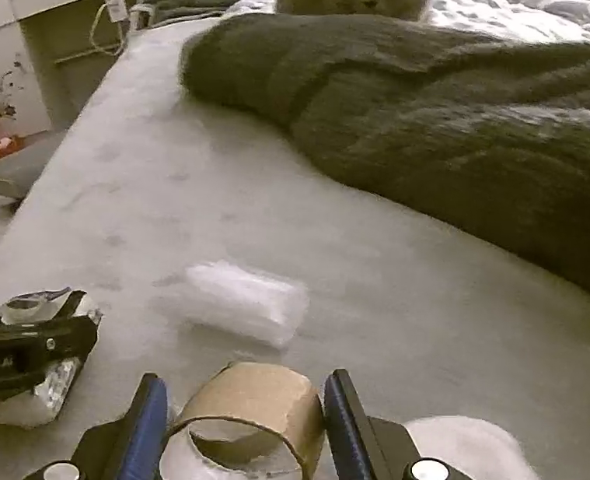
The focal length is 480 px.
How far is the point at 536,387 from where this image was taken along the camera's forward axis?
19.4 centimetres

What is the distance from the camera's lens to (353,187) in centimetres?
34.4

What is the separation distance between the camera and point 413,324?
0.780 feet

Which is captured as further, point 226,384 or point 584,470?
point 584,470

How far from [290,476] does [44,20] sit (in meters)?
1.828

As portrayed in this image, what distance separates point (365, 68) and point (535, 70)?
14.6 cm

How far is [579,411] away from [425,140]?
0.190 metres

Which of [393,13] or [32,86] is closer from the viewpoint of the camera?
[393,13]

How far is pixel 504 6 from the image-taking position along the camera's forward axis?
860 millimetres

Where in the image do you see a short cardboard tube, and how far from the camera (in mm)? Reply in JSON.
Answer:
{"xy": [246, 449], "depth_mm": 123}

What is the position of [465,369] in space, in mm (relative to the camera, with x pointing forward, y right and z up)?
(210, 81, -60)

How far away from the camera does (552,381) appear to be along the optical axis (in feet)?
0.639

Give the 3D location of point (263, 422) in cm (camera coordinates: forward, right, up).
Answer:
(10.0, -0.6, -4.0)

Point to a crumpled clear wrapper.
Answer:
(246, 310)

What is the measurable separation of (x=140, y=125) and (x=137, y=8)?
71.9 centimetres

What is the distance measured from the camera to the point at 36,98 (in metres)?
1.506

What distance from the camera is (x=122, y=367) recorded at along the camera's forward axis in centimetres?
23.2

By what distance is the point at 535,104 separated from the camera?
32.7 centimetres

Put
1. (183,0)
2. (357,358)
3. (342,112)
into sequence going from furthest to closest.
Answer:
1. (183,0)
2. (342,112)
3. (357,358)
